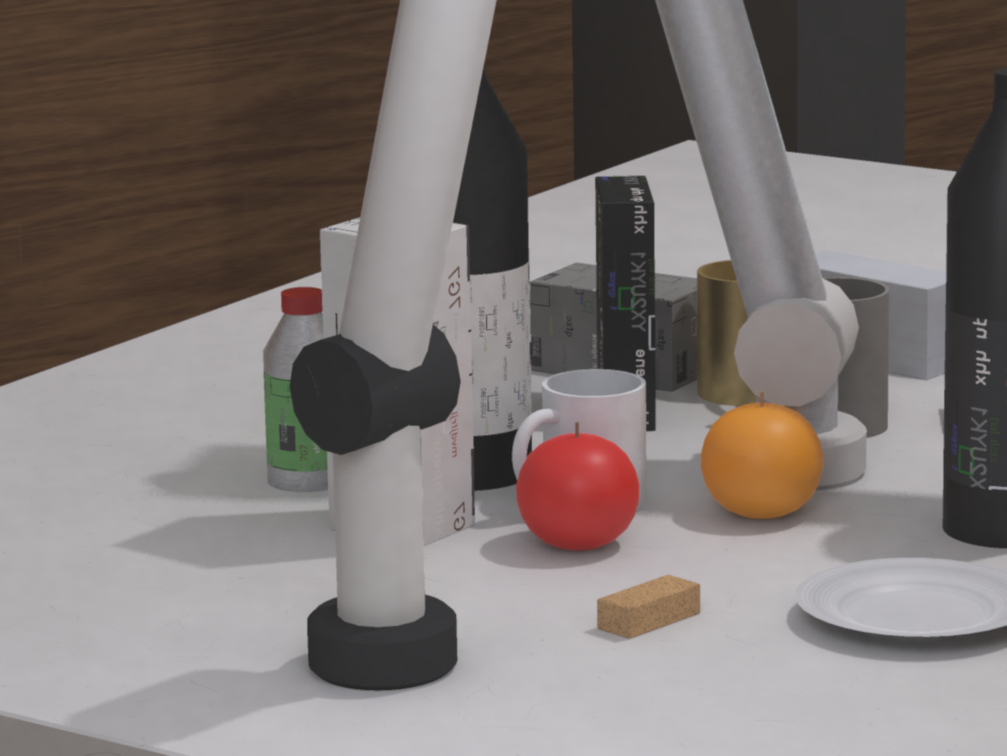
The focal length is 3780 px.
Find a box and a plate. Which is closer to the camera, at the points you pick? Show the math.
Box: at (626, 280), depth ≈ 273.9 cm
Plate: at (908, 598), depth ≈ 238.9 cm
Depths: 238.9 < 273.9
Answer: plate
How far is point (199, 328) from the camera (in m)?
3.077
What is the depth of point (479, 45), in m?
2.136
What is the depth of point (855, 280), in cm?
277.4
